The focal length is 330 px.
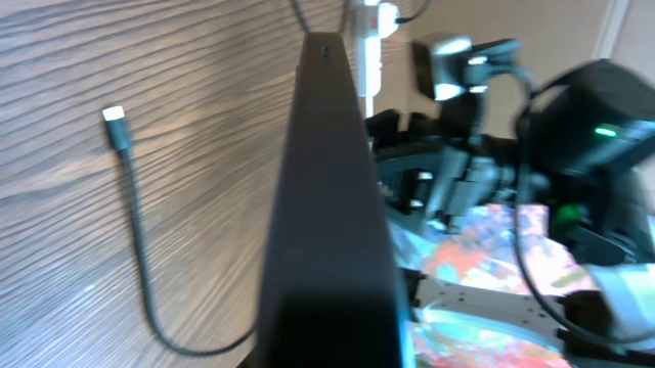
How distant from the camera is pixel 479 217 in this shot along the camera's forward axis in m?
1.087

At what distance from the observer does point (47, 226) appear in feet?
0.637

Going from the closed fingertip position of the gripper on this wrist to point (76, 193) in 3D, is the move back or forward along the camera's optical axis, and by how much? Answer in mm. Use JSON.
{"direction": "forward", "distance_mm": 110}

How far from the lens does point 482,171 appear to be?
220 mm

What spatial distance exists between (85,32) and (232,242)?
223 mm

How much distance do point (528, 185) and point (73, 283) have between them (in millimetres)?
334

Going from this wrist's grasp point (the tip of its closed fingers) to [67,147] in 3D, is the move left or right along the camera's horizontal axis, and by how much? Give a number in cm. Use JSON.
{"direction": "left", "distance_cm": 15.6}

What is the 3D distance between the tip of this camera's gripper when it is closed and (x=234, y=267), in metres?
0.290

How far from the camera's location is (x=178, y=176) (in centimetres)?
27.5

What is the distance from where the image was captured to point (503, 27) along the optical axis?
78.5 cm

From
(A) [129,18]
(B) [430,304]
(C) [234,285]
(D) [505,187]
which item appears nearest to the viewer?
(A) [129,18]

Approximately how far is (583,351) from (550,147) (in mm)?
323

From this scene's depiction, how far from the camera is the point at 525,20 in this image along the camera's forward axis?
29.95 inches

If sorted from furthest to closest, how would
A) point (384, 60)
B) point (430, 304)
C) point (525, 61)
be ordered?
point (525, 61)
point (384, 60)
point (430, 304)

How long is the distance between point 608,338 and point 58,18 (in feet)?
1.874

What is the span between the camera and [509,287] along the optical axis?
1137 mm

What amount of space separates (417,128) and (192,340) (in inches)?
11.27

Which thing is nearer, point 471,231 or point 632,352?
point 632,352

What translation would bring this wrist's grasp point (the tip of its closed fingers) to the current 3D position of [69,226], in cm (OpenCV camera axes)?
(-16.0, -0.8, 10.9)

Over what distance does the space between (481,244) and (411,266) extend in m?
0.277

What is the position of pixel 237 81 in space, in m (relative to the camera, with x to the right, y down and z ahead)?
(-0.087, -0.100, 0.320)

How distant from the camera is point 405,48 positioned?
863mm

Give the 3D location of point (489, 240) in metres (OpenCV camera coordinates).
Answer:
(0.538, 0.187, 1.104)

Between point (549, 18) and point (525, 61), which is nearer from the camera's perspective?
point (549, 18)

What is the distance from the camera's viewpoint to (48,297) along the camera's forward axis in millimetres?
201

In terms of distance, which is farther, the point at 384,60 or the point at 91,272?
the point at 384,60

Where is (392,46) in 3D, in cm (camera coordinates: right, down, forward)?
(14.7, -31.8, 76.0)
